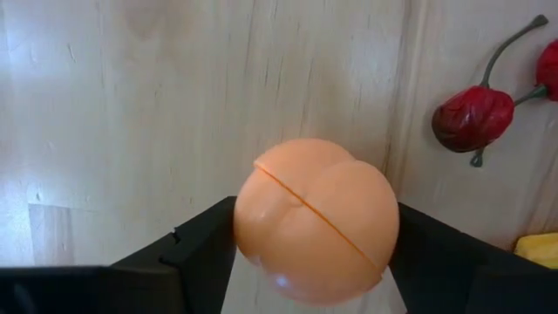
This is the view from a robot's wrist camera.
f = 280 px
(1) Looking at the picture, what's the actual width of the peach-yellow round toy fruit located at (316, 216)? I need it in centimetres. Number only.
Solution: 4.8
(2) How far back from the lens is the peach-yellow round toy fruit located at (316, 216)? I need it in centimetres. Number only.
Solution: 7.8
